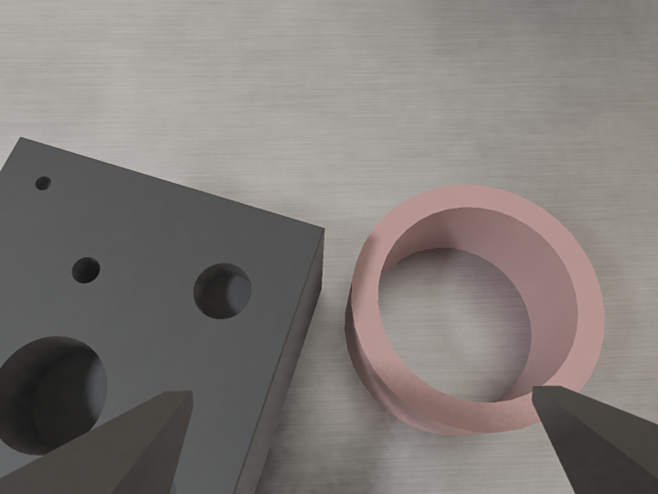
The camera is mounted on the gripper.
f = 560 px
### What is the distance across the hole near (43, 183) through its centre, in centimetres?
0.5 centimetres.

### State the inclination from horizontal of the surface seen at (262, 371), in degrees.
0 deg.

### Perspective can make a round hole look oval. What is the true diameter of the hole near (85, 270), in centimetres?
0.9 centimetres.

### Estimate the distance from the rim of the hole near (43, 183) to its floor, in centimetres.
0.4 centimetres.

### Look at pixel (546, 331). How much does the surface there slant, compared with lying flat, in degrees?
90 deg.

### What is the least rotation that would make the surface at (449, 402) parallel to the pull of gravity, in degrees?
90 deg.

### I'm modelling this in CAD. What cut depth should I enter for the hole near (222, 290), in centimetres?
1.3 centimetres.

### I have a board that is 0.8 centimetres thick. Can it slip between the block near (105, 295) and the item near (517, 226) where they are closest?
Yes.

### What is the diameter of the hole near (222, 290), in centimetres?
1.9 centimetres.

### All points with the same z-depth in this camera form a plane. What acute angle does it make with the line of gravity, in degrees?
70 deg.

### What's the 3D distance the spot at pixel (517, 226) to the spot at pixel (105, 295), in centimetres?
15.8 centimetres.

